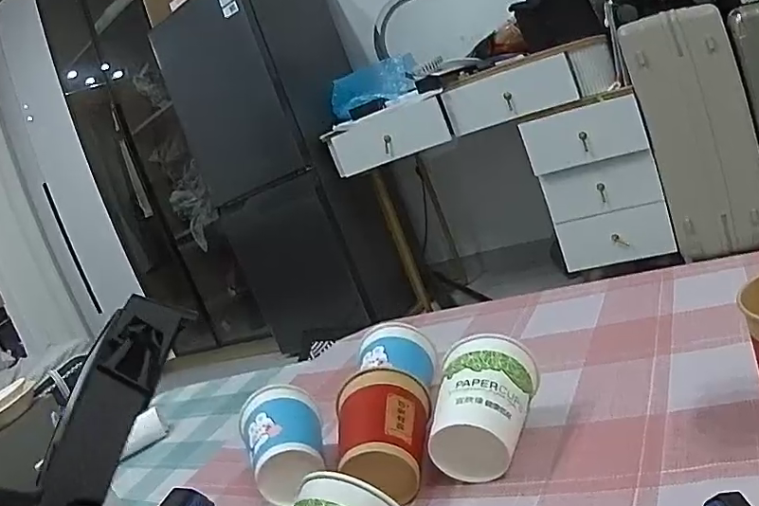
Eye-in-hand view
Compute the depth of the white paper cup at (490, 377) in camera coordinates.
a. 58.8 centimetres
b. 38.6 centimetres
b
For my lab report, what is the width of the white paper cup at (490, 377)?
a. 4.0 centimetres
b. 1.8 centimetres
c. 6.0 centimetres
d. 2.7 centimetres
c
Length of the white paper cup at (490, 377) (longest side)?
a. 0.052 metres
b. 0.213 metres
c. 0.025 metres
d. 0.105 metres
d
